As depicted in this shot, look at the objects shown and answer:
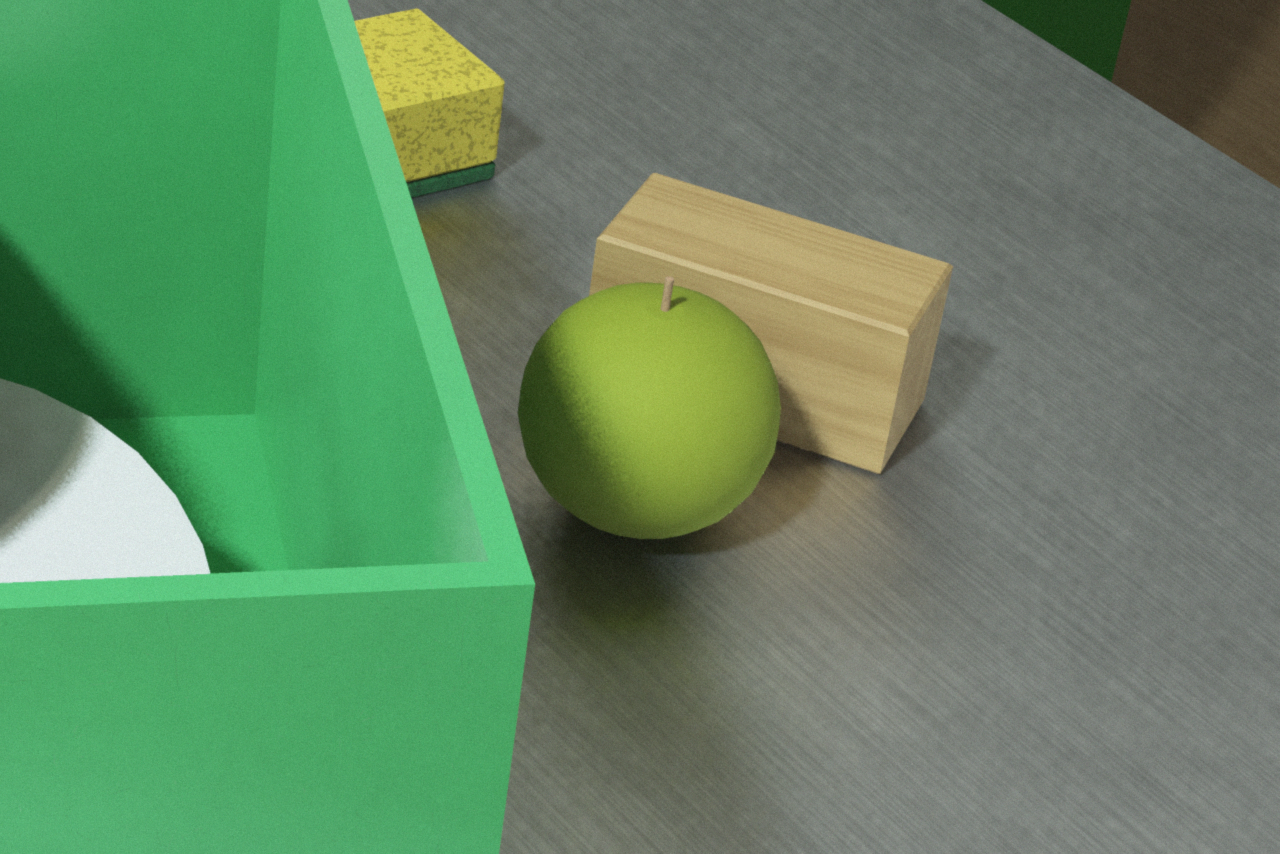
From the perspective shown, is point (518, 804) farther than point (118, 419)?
No

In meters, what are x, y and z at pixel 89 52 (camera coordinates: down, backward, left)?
(-0.101, -0.797, 0.148)

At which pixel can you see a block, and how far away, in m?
[800, 305], 0.878 m

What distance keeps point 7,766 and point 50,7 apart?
294mm

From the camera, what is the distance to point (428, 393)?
24.18 inches

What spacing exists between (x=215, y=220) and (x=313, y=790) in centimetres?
29.7

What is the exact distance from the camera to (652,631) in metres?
0.82

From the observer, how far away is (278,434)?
0.83 metres

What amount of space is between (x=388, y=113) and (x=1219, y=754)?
1.138 feet

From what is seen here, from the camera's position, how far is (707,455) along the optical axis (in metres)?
0.82

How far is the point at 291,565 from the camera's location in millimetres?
814

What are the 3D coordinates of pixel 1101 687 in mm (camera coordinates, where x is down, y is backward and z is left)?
(73, -828, -129)

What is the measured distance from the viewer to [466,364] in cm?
92.0

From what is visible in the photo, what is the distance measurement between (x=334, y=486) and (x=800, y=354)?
0.646 ft

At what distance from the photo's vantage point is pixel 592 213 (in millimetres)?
1004

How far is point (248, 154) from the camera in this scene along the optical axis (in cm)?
82.7

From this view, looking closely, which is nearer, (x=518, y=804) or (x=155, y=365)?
(x=518, y=804)

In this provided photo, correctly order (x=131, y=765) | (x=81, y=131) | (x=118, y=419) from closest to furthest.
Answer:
(x=131, y=765)
(x=81, y=131)
(x=118, y=419)
